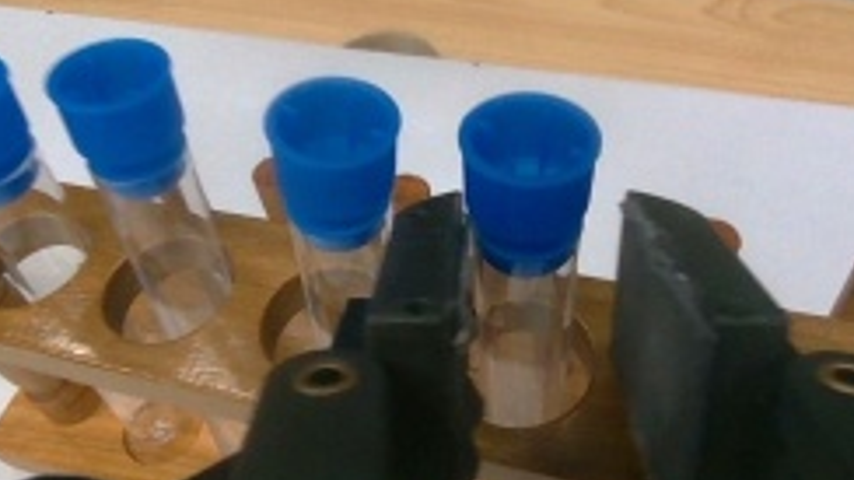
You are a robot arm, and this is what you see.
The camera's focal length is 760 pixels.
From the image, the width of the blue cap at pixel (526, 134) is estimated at 1.2 cm.
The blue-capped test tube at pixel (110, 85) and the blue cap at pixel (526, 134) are 6.1 cm apart.
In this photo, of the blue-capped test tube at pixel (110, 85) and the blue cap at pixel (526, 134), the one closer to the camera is the blue cap.
